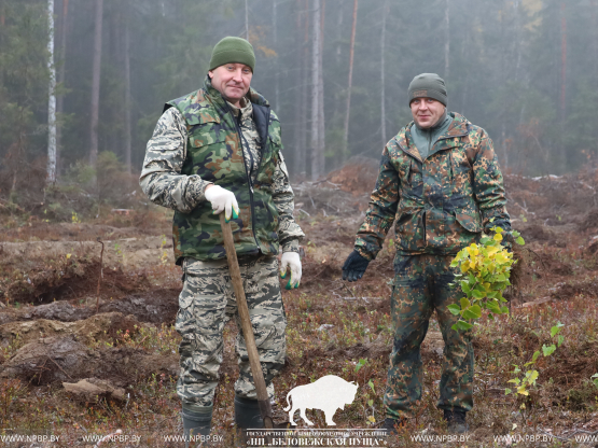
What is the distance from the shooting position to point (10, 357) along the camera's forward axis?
20.1 ft

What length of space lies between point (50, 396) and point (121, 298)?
3.55 metres

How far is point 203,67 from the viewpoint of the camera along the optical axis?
3233cm

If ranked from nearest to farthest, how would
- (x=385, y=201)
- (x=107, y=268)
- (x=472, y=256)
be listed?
(x=472, y=256)
(x=385, y=201)
(x=107, y=268)

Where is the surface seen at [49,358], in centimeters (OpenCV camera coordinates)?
(-230, 124, 575)

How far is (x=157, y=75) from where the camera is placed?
123ft

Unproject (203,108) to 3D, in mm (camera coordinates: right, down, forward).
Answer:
(-584, -707, 3792)

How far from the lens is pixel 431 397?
4.62 m

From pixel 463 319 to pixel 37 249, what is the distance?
1055 cm

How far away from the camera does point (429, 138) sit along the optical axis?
427cm

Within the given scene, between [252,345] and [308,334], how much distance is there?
3.77 m

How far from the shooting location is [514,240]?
13.3 ft

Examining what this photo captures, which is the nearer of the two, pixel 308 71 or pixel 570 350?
pixel 570 350

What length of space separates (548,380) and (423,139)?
2266 mm

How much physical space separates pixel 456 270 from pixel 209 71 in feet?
6.66

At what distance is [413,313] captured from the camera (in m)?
4.11

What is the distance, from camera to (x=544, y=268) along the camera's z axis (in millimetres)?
10140

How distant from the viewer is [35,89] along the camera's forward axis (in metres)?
27.7

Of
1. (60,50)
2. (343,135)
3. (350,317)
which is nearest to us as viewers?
(350,317)

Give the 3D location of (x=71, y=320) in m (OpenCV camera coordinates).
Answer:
(-2.89, 1.23, 7.93)

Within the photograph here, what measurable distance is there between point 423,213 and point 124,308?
545cm

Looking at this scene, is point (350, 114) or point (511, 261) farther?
point (350, 114)

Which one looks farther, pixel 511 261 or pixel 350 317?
pixel 350 317
